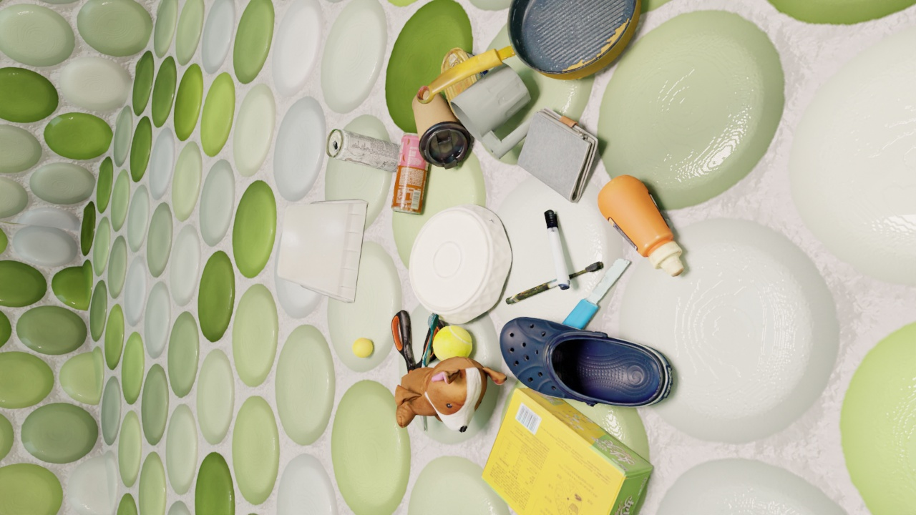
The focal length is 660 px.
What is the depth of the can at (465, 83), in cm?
114.0
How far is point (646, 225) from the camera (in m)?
0.820
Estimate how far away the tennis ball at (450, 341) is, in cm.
109.6
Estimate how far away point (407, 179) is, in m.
1.203
